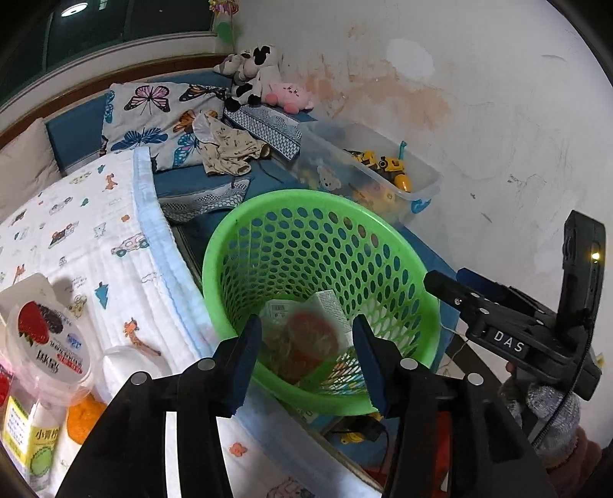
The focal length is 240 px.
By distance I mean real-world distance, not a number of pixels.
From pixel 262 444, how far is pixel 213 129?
104.2 cm

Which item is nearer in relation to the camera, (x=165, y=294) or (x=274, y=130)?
(x=165, y=294)

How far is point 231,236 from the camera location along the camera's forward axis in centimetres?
23.8

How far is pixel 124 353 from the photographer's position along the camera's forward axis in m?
0.146

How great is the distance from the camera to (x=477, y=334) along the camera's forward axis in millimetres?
106

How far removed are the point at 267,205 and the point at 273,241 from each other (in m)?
0.071

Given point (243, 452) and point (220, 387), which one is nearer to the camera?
point (220, 387)

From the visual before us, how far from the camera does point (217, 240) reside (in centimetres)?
21.3

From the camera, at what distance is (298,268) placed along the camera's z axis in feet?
1.335

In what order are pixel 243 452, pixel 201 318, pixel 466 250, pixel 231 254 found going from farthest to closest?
1. pixel 466 250
2. pixel 231 254
3. pixel 201 318
4. pixel 243 452

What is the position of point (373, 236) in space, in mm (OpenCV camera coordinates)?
(97, -35, 328)

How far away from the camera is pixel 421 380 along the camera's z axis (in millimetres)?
68

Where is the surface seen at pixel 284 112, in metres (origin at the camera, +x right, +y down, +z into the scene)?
(-0.095, -0.655, 0.890)

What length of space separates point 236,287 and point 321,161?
51.6 centimetres

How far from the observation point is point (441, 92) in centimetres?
51.5

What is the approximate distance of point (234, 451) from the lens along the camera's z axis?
12.5 centimetres

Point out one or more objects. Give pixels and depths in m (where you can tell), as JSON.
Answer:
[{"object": "strawberry-lidded cup", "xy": [46, 337]}, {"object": "green perforated basket", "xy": [215, 245], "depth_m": 0.209}, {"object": "white carton", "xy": [331, 307], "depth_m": 0.395}, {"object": "bottle", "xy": [31, 433]}, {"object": "clear toy bin", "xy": [383, 172]}]

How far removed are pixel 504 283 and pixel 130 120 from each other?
1.578 metres
